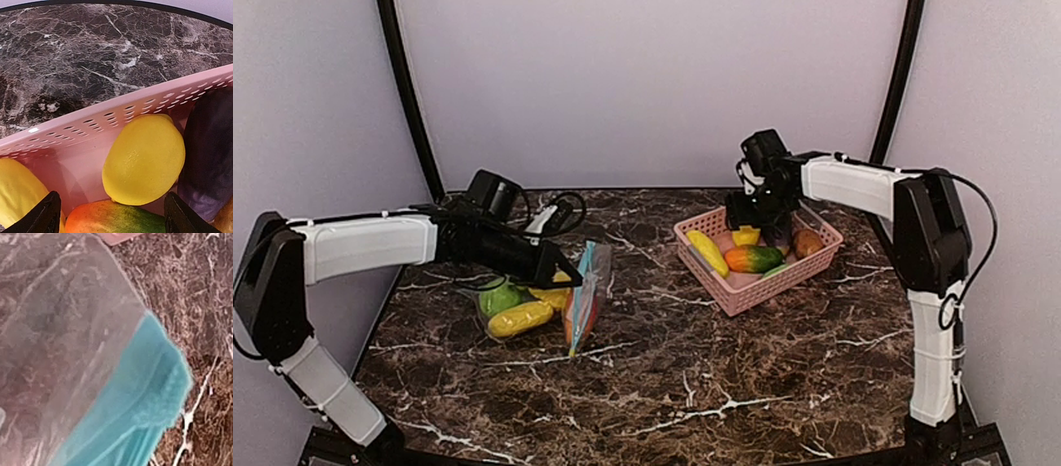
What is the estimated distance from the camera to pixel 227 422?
17.74 inches

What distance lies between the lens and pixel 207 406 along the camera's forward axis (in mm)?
422

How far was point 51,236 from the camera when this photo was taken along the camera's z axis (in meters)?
0.30

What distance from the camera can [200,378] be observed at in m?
0.42

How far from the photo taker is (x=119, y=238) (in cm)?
33.1

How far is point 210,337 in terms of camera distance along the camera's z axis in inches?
17.79

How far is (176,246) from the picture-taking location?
0.44 metres

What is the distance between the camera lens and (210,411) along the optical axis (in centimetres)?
42.4

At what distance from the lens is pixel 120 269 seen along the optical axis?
1.161ft
